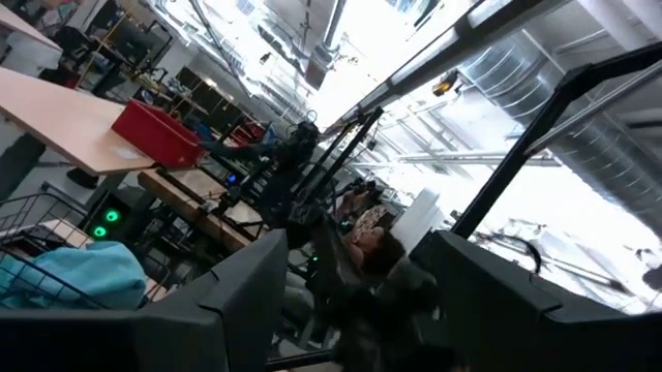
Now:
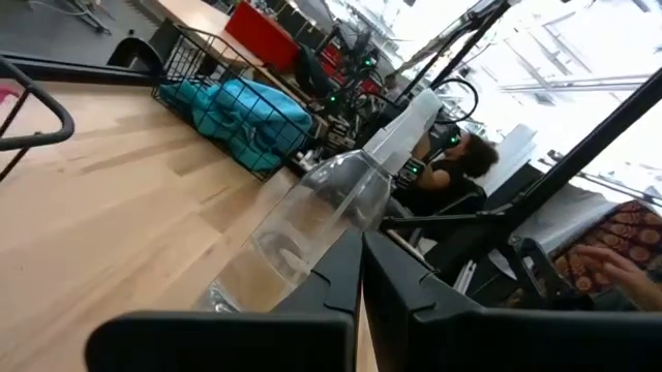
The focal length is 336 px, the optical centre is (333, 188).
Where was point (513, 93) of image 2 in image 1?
[414, 163]
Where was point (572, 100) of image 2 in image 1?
[461, 171]
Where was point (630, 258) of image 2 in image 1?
hidden
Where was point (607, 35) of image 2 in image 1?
[475, 120]
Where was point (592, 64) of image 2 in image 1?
[470, 142]
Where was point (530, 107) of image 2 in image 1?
[429, 175]
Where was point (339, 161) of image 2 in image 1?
moved
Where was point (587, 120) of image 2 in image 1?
[474, 187]
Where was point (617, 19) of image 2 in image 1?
[478, 109]
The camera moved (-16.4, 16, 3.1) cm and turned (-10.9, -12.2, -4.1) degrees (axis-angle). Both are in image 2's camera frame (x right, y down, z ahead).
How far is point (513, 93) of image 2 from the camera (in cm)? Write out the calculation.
Match in image 1: (414, 163)
Lens distortion: small
Without the rotation = (414, 163) rotated by (10.9, 12.2, 4.1) degrees = (504, 101)
Shift in x = 504 - 513 = -9 px, too small to triangulate
Depth ≈ 462.3 cm
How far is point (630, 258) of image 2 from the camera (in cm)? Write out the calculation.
Match in image 1: hidden, so can't triangulate
Depth ≈ 221.9 cm
